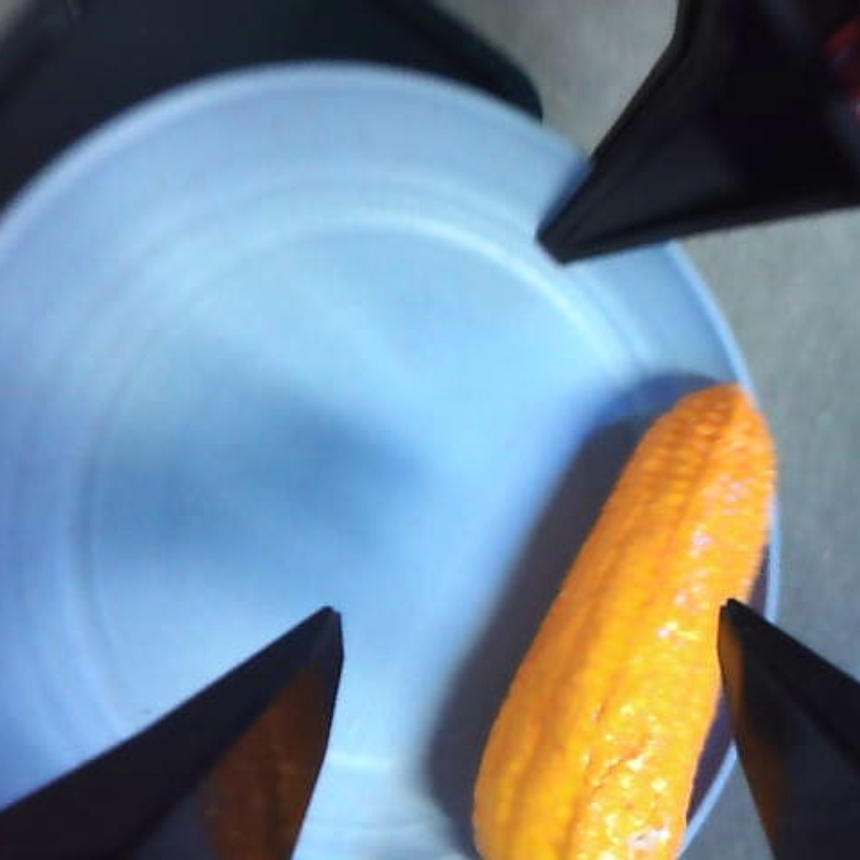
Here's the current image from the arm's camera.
Would the plate near (278, 368) be cut away before the middle if you cropped the photo bit by bit from its right side? -> no
Which side border of the image, left or right, has more space between it and the yellow-orange corn near (593, 751)? -> left
